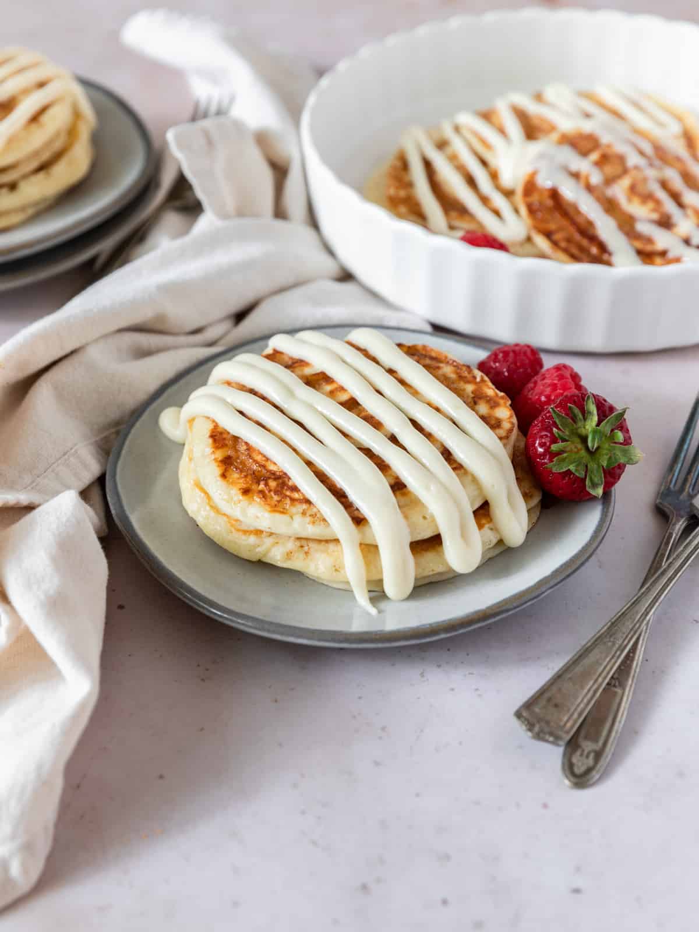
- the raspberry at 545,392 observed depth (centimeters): 55.7
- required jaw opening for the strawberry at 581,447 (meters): 0.034
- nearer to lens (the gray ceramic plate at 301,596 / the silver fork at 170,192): gray ceramic plate
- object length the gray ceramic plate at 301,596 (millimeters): 154
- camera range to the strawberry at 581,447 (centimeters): 52.5
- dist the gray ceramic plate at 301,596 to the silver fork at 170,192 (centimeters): 29.6
